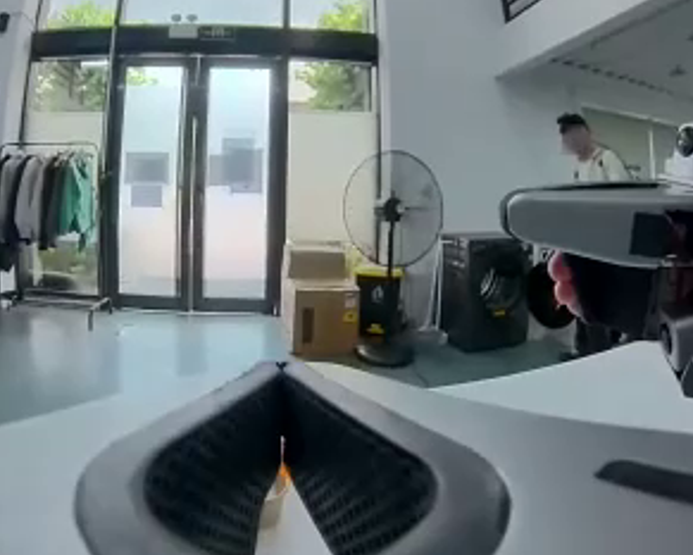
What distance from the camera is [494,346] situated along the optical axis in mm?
2994

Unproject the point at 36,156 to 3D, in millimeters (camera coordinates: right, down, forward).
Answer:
(-2561, -897, 2198)

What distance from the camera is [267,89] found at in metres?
3.104

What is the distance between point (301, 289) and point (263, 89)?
1.998 m

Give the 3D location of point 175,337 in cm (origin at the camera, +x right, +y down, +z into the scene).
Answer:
(-136.9, 53.4, 278.0)

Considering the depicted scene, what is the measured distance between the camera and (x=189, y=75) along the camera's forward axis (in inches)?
112.44

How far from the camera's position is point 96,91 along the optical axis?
2623mm

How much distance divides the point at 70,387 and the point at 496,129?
4205 mm

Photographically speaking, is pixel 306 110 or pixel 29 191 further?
pixel 306 110

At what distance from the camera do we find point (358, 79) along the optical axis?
10.915 ft

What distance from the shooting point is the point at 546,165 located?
12.205 ft

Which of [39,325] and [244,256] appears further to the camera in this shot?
[244,256]

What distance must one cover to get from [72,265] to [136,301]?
2.610ft

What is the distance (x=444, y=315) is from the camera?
3149 mm

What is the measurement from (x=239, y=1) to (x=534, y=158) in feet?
11.651

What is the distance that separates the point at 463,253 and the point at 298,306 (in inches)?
52.21

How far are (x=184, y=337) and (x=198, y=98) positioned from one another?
2213 mm

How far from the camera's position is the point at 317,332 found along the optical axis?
2.741m

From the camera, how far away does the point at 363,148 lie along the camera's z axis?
3.483 m

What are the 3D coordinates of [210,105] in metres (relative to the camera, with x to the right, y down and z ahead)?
(-1.279, -1.618, 2.996)

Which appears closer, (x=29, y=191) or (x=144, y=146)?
(x=29, y=191)
